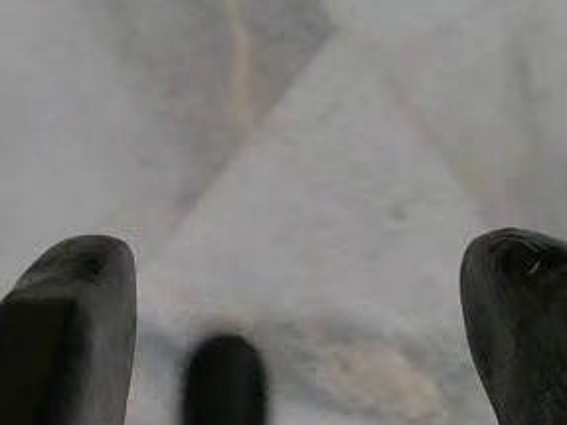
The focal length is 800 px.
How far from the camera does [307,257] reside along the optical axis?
658mm

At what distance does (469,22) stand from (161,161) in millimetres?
279

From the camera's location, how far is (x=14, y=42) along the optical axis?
0.666 metres

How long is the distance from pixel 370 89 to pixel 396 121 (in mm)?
33

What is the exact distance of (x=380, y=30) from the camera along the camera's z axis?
673 mm

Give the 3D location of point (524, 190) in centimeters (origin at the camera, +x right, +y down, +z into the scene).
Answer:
(19.2, -1.7, 66.9)

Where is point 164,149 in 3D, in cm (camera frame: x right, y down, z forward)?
(-10.0, -5.2, 66.2)

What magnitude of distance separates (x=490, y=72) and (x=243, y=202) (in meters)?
0.228

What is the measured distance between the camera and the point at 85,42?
0.668m

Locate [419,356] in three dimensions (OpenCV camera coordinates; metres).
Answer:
(0.107, 0.116, 0.656)

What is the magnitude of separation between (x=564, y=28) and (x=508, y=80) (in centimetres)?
6.2

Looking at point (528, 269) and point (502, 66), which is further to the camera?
point (502, 66)

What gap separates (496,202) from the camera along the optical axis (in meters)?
0.667

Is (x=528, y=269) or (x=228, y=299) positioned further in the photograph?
(x=228, y=299)

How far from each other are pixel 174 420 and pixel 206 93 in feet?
0.885

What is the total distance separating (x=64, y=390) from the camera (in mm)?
64

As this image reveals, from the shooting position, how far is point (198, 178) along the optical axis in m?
0.661

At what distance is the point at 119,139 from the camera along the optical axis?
2.172 ft

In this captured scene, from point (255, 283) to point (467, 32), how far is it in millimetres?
270

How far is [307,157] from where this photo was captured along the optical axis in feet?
2.178
